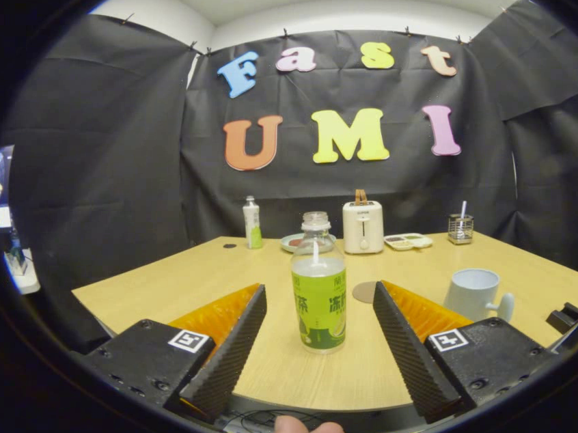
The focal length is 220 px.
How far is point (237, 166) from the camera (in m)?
0.999
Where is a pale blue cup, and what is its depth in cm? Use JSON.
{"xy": [474, 294], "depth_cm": 19.2}
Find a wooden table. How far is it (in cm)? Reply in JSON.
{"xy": [159, 290], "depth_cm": 35.0}
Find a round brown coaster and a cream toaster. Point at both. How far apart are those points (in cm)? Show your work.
Round brown coaster: pixel (364, 291), depth ≈ 39.4 cm
Cream toaster: pixel (363, 226), depth ≈ 64.3 cm
Gap across the image ≈ 12.6 cm
Depth gap = 64.3 - 39.4 = 24.9 cm
Total distance = √(gap across the image² + depth gap²) = √(12.6² + 24.9²) = 27.9 cm
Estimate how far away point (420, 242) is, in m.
0.656
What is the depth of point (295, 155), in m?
0.975
